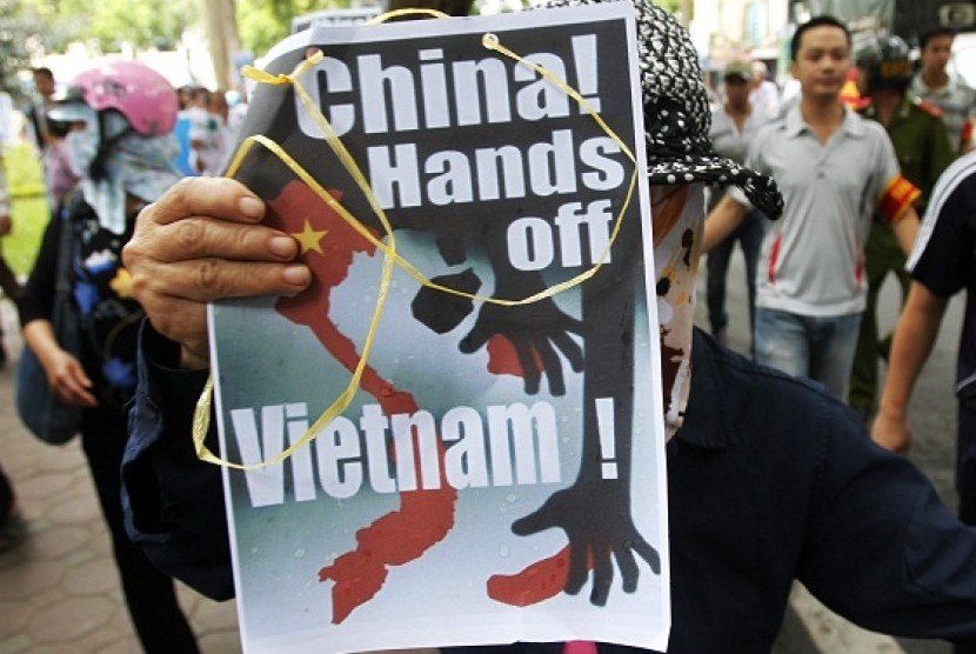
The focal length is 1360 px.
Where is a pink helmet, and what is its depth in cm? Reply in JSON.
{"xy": [125, 95], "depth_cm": 302.7}
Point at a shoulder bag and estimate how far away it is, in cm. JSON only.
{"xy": [69, 340], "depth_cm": 295.5}
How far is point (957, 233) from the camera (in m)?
2.667
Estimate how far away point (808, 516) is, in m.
1.859
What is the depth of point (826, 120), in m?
3.784
